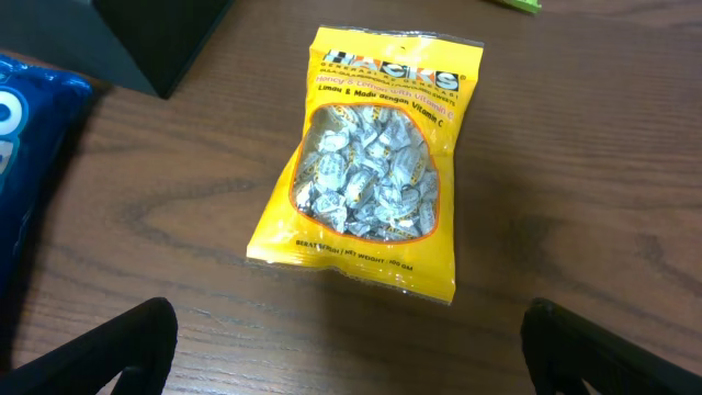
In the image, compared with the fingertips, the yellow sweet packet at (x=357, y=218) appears higher.
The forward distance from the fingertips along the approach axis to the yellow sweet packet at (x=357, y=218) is 92 mm.
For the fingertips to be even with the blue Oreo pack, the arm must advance 138 mm.
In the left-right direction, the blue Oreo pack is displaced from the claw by 177 mm left.
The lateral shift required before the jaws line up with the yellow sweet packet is 4 mm right.
